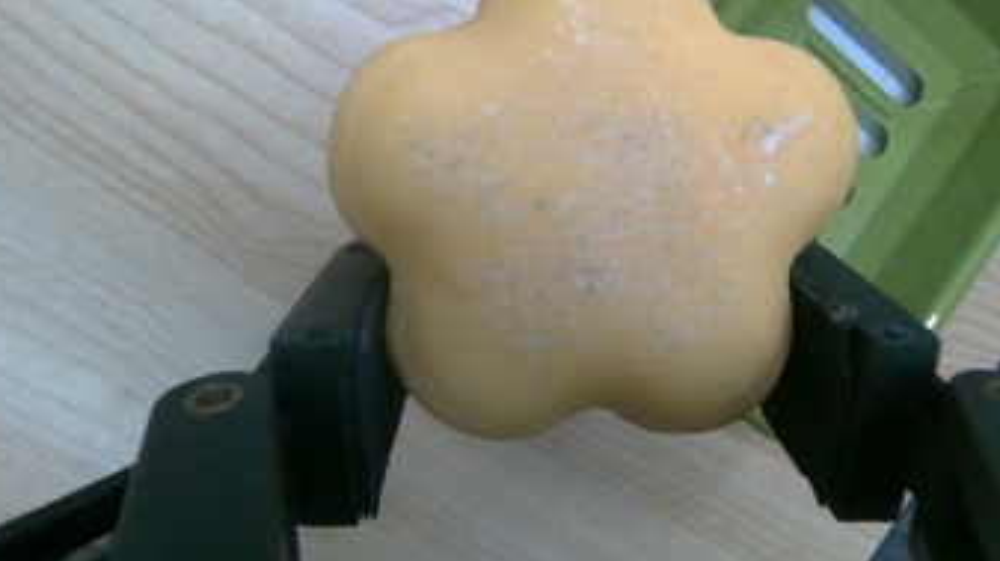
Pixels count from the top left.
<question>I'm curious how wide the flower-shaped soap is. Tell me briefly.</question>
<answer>To grasp the flower-shaped soap, the gripper must open about 2.3 inches.</answer>
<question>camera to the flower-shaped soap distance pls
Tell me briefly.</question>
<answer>The depth of the flower-shaped soap is 2.7 inches.</answer>
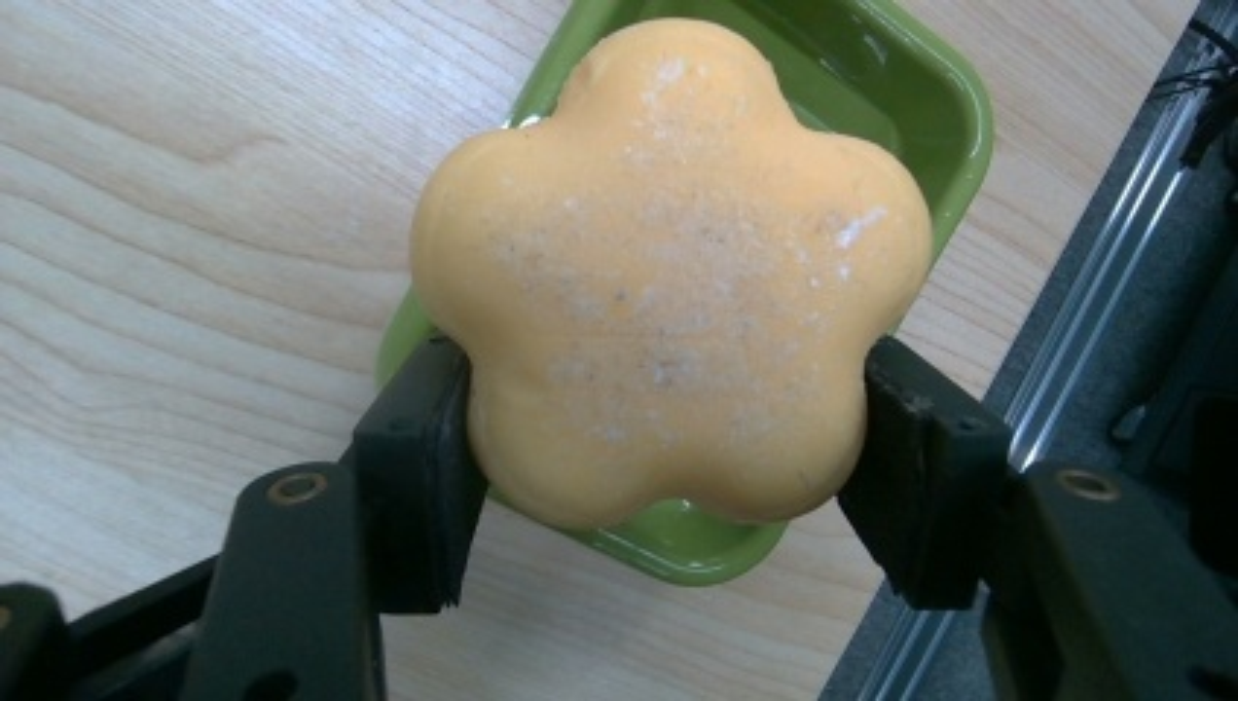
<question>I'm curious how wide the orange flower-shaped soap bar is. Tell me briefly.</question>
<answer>To grasp the orange flower-shaped soap bar, the gripper must open about 2.3 inches.</answer>
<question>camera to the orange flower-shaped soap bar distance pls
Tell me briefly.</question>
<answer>The depth of the orange flower-shaped soap bar is 2.7 inches.</answer>
